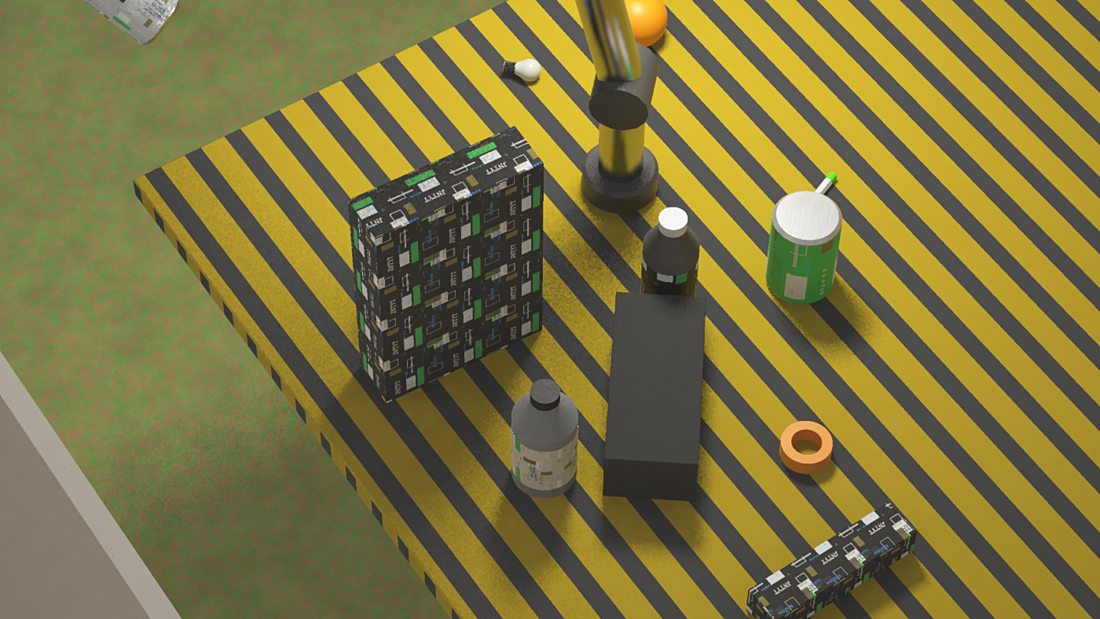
The bulb at pixel column 523, row 69 — depth, in meters?
~3.22 m
Guess how far the box at pixel column 834, row 567 is from the lens. Measure in meters.
~2.80 m
Is it the case that pixel column 588, row 123 lies farther from the camera than pixel column 456, row 202?
yes
What is the direct line distance between pixel column 456, row 202 and the box at pixel column 834, row 567, in meters?
~0.52 m
How far back from the lens is pixel column 454, row 265, in meters?
~2.84 m
